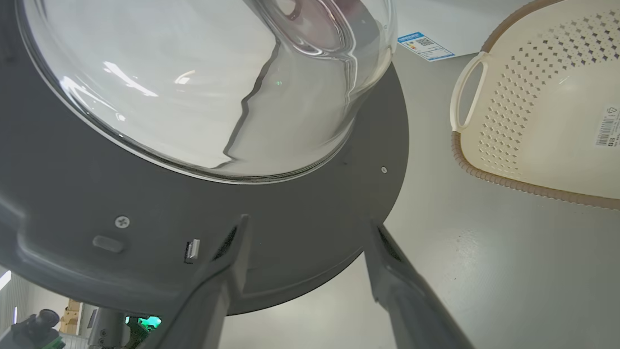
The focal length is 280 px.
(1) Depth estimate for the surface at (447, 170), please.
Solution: approximately 56 centimeters
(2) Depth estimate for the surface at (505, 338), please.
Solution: approximately 39 centimeters
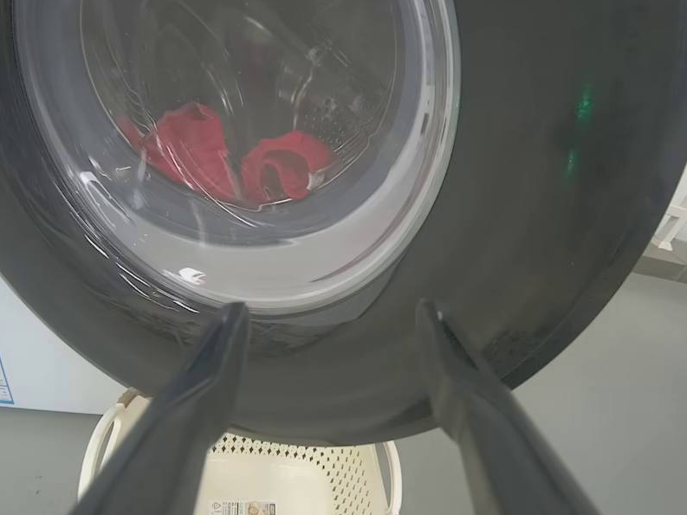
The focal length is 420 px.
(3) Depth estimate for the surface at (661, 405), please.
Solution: approximately 95 centimeters
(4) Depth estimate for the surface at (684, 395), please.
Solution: approximately 102 centimeters
